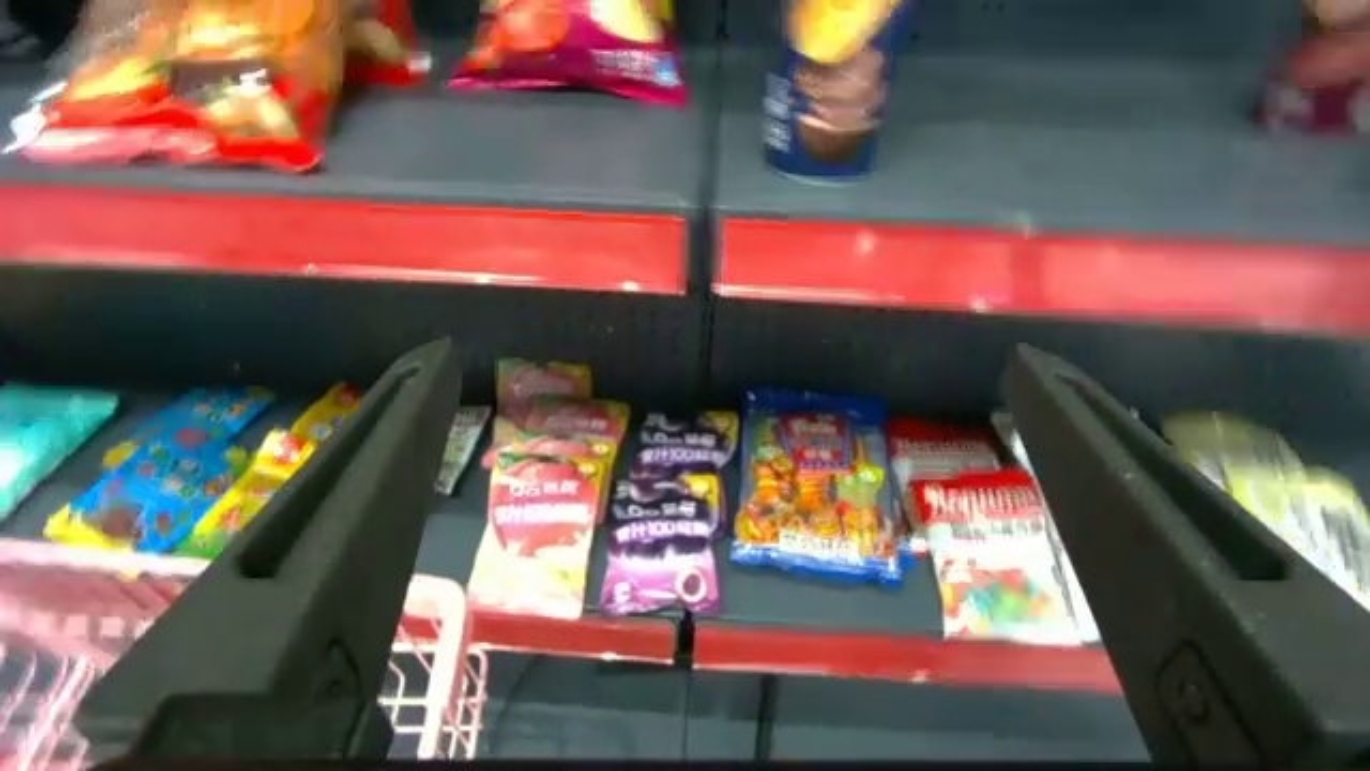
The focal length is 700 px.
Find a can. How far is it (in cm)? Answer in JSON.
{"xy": [844, 35], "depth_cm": 33.4}
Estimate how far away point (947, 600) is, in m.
0.648
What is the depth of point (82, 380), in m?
0.857
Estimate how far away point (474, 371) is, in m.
0.825
